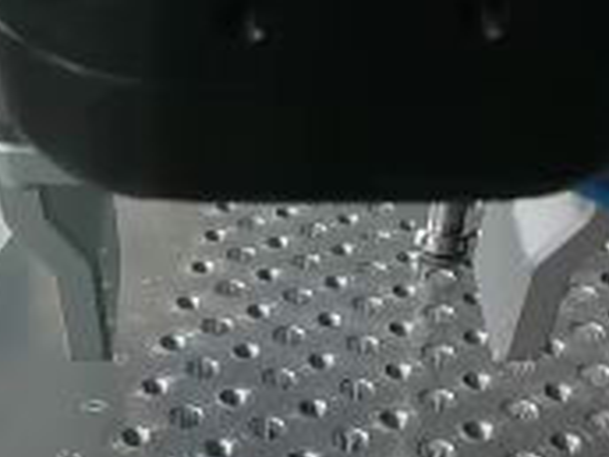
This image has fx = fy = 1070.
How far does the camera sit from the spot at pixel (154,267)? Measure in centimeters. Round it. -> ~32cm.
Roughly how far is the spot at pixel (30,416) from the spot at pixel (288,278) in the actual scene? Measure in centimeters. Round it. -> ~9cm.
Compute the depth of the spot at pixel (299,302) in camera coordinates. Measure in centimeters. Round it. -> ~31cm.
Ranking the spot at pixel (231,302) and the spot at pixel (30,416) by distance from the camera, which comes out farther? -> The spot at pixel (231,302).
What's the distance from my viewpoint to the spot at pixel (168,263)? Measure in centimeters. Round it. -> ~32cm.
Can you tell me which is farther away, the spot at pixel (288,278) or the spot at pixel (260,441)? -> The spot at pixel (288,278).
